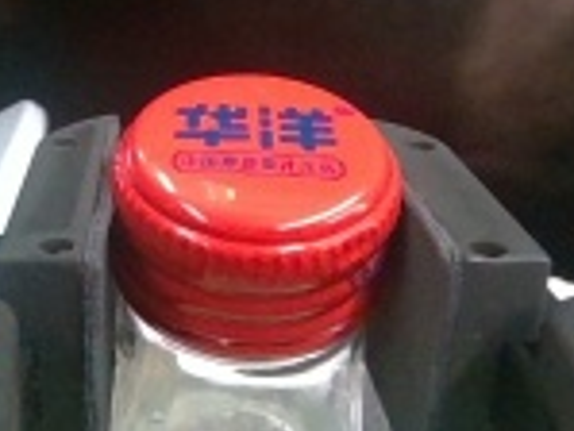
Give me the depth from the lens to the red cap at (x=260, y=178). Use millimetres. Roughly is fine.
Seen from the camera, the red cap at (x=260, y=178) lies at a depth of 89 mm.

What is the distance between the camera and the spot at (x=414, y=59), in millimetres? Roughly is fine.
The spot at (x=414, y=59) appears at a camera distance of 1207 mm.

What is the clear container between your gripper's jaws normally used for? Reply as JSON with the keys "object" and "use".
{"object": "bottle", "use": "holding liquids"}

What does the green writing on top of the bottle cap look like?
The large writing is blue, not green.

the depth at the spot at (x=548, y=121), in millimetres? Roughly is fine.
The depth of the spot at (x=548, y=121) is 1216 mm.

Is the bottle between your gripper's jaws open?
No, its cap is on.

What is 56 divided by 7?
It's 8.

